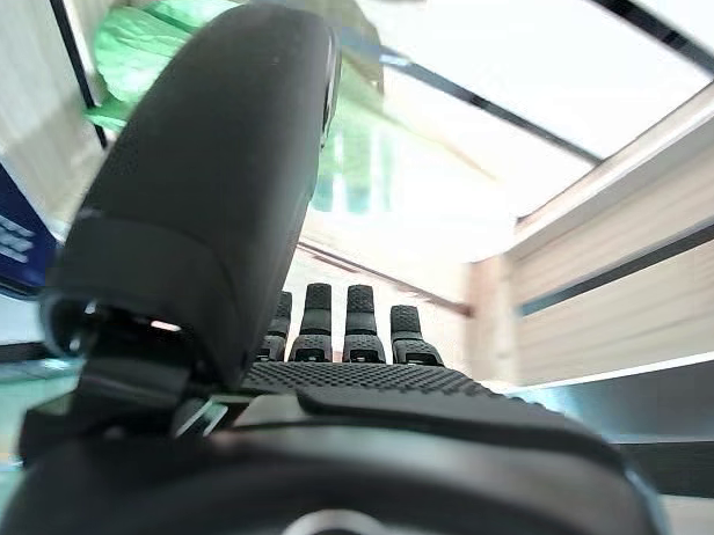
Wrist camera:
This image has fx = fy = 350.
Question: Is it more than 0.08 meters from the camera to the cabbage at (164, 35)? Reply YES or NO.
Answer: YES

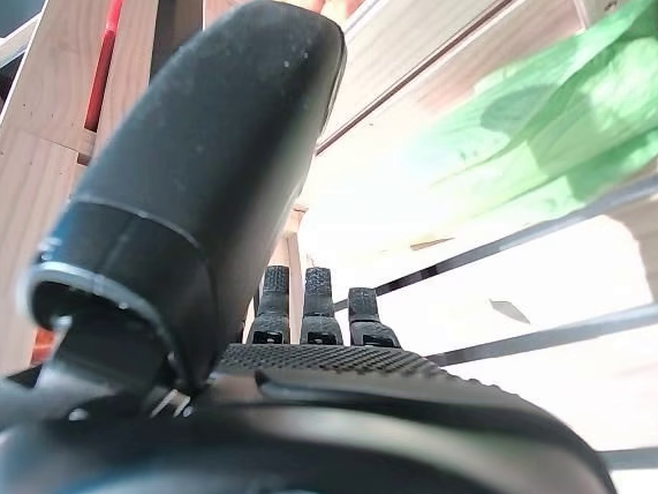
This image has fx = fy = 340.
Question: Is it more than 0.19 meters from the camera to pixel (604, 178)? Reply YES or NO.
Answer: YES

